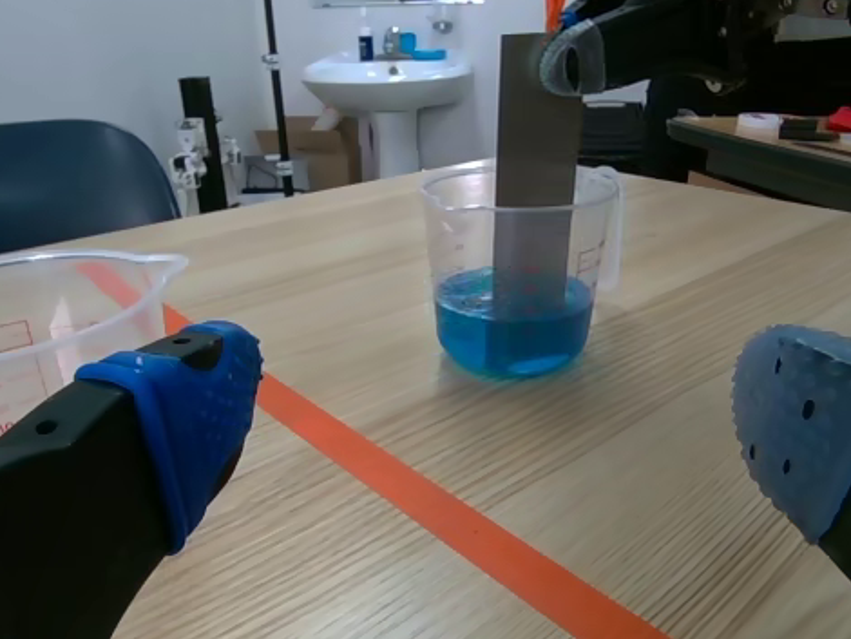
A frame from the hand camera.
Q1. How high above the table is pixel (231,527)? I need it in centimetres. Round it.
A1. approximately 0 centimetres

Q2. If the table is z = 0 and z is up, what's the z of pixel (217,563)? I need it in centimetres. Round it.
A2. approximately 0 centimetres

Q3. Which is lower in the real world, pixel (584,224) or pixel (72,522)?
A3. pixel (584,224)

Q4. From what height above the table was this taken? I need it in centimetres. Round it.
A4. approximately 16 centimetres

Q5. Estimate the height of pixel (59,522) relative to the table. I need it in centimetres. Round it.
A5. approximately 11 centimetres

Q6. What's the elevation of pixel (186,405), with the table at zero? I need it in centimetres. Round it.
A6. approximately 11 centimetres

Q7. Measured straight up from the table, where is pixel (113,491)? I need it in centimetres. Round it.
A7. approximately 11 centimetres

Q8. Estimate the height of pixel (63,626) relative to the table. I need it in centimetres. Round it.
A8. approximately 10 centimetres

